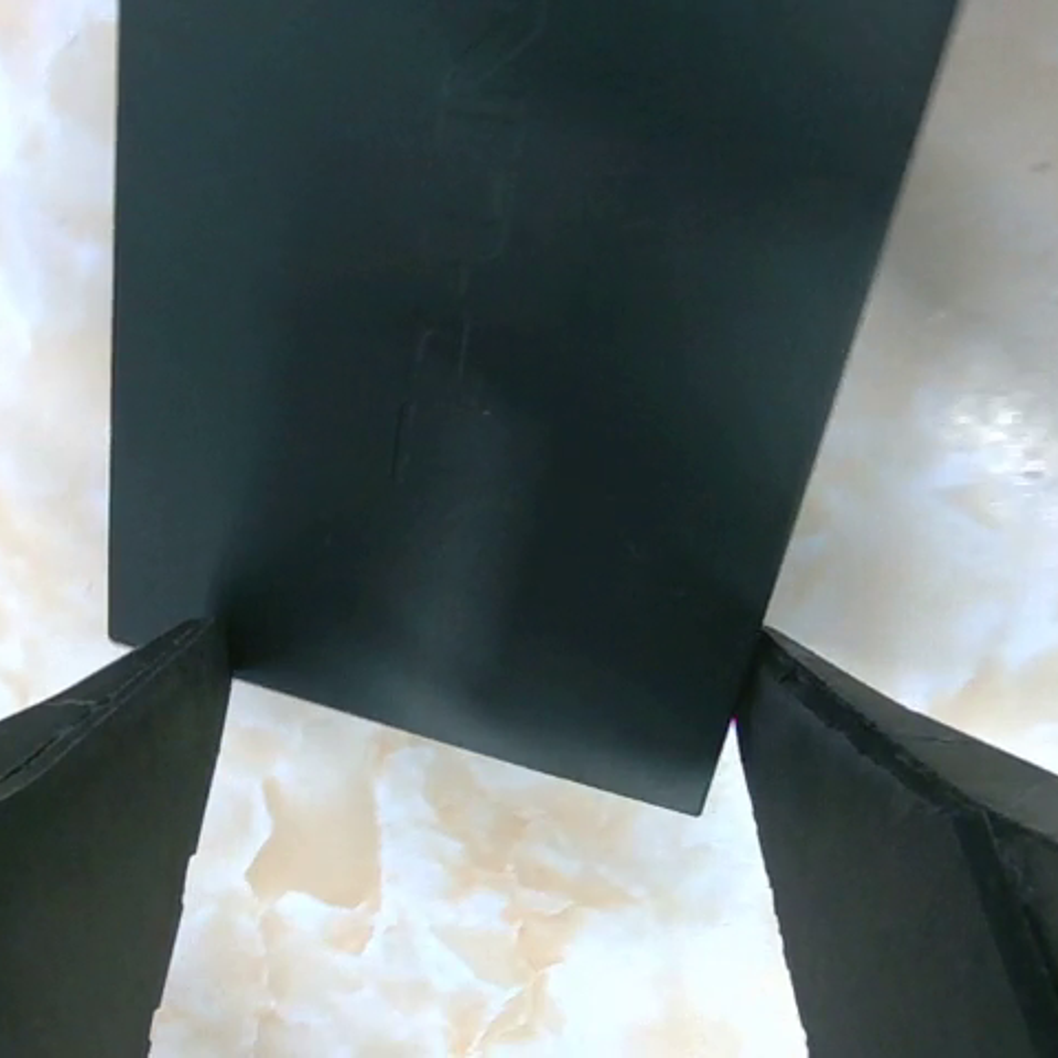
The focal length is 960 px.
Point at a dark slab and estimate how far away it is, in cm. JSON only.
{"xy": [505, 219], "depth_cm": 12.1}
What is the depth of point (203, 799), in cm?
13.3
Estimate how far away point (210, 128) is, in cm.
12.4
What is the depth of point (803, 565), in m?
0.15
